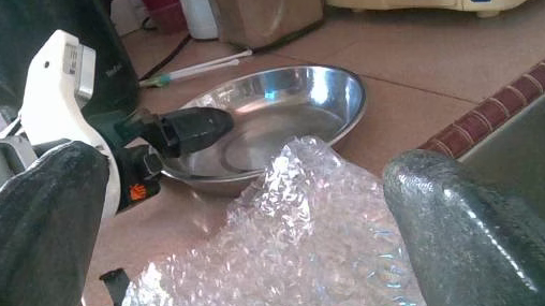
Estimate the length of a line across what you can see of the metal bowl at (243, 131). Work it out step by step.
Real span ≈ 16.0 cm
Edge pixels: (165, 173), (353, 73)
Span in the image = sqrt((353 - 165)^2 + (173 - 73)^2) = 213 px
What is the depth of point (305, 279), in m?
0.146
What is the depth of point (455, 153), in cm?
27.4
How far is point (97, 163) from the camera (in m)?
0.094
